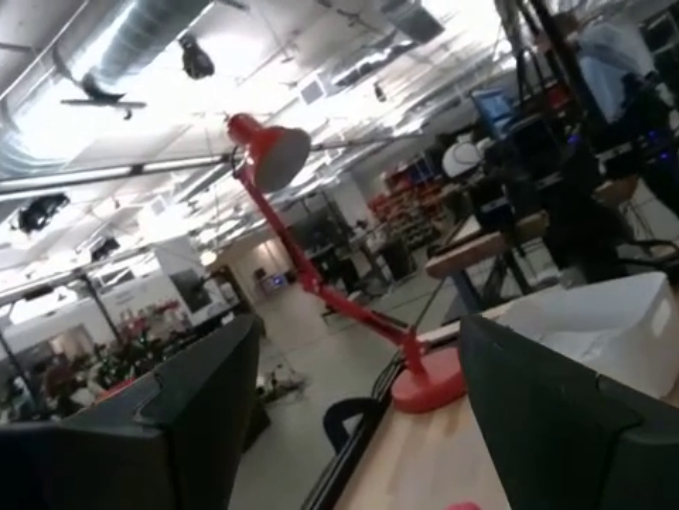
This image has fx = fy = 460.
What is the depth value of the surface at [420, 214], in cm? Digits only.
504

How far off is the surface at [360, 180] from whoever took this picture, in cm? Digits only.
512

Estimate the real-world distance between the surface at [283, 342] and the surface at [239, 282]. Answer in cm. Digits only.
79

